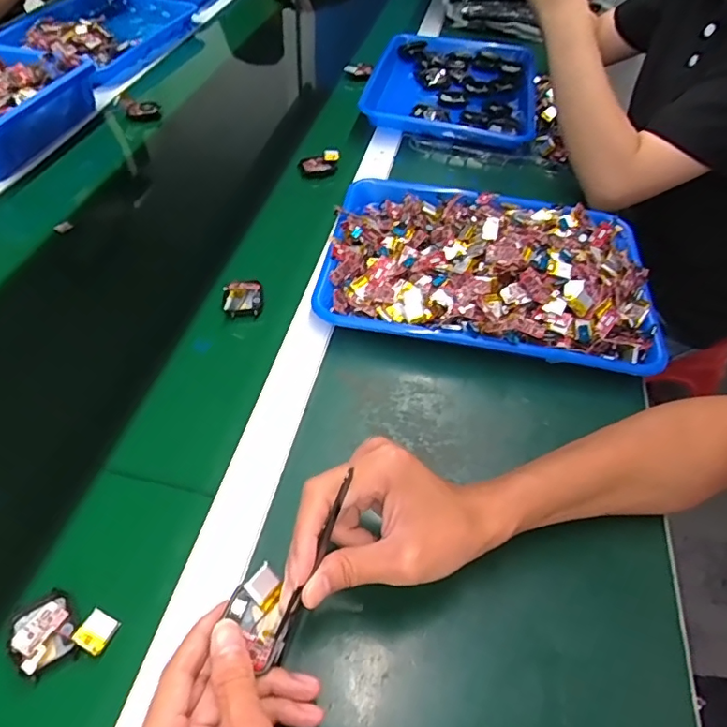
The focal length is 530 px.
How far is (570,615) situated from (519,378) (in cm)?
20.1

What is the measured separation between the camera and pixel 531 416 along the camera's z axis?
0.466m

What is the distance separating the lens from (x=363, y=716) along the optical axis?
0.318 metres

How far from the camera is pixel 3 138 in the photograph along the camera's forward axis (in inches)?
24.55

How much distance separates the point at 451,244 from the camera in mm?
577

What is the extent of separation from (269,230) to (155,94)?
1.662 m

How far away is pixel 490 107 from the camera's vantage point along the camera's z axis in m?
0.787

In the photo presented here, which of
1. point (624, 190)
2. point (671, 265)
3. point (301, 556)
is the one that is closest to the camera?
point (301, 556)

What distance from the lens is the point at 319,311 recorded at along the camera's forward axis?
0.493m

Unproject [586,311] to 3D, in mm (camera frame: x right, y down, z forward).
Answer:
(201, -47, 478)

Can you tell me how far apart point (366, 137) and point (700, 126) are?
41.6cm

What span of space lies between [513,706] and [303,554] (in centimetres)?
16.6

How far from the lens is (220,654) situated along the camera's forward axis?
0.922 feet

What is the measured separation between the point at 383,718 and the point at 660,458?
253 mm

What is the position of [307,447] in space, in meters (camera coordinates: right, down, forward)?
(-0.046, 0.068, 0.432)

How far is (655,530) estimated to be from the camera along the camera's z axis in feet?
1.298

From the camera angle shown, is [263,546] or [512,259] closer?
[263,546]

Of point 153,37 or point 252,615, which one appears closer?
point 252,615

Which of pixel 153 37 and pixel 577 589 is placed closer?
pixel 577 589

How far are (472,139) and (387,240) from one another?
0.276 meters

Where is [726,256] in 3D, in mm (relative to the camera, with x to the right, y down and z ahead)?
(510, -151, 743)

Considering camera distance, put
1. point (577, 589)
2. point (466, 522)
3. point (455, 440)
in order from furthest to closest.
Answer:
point (455, 440), point (577, 589), point (466, 522)

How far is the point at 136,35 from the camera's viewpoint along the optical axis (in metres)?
0.926
